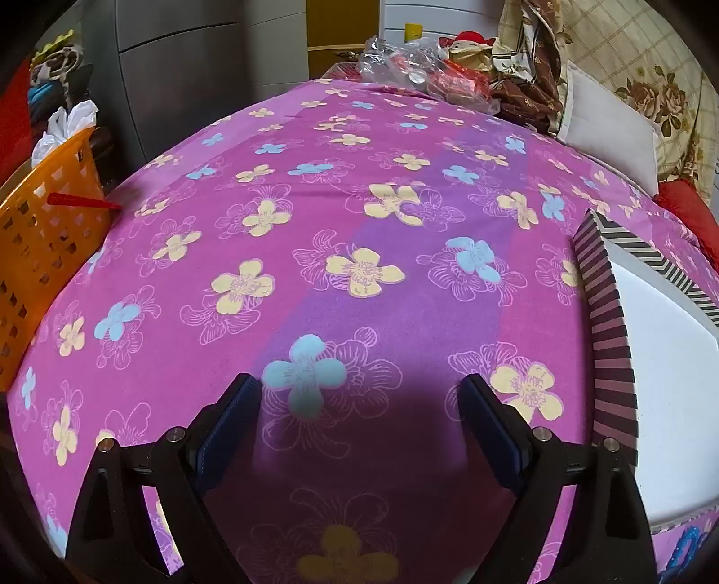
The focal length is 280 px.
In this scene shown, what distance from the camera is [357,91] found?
45.3 centimetres

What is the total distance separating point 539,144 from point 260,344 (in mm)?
542

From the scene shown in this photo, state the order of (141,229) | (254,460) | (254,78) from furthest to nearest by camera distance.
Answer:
(254,78) → (141,229) → (254,460)

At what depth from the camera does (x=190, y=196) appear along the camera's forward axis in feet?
0.732

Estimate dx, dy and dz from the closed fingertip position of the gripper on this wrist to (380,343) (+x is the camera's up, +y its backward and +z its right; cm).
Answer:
(1.5, -0.1, 1.0)

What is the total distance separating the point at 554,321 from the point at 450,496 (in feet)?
0.387

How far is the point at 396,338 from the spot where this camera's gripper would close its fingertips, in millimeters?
25

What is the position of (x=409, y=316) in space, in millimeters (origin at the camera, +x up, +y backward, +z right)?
(-8, -141, 26)

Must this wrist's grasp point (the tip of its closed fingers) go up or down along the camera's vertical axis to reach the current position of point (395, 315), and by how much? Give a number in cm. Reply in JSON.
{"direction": "up", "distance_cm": 2.8}

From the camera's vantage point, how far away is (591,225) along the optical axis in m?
0.148

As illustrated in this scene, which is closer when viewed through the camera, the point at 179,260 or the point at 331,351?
the point at 331,351

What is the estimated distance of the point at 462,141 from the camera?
314 millimetres

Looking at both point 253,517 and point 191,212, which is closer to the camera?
point 253,517

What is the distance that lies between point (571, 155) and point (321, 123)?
48.1 centimetres

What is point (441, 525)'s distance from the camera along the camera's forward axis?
80 mm

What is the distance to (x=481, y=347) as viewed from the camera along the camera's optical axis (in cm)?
13.0

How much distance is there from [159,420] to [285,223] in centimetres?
15.1

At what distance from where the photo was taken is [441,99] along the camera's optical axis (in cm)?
53.6

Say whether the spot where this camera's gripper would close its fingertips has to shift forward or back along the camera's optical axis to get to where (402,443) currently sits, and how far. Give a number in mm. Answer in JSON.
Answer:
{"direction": "back", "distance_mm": 28}

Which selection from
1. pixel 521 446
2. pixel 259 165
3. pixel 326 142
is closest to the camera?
pixel 521 446

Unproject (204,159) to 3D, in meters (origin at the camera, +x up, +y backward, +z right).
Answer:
(0.184, -0.282, -0.201)

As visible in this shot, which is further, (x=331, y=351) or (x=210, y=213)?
(x=210, y=213)

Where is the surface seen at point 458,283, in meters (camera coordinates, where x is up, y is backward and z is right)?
(0.011, -0.155, 0.058)

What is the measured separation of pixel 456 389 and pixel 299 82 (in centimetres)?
146.5

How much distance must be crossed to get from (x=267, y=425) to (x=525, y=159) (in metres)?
0.421

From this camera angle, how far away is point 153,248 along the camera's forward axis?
0.177 m

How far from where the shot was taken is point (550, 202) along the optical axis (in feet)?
0.720
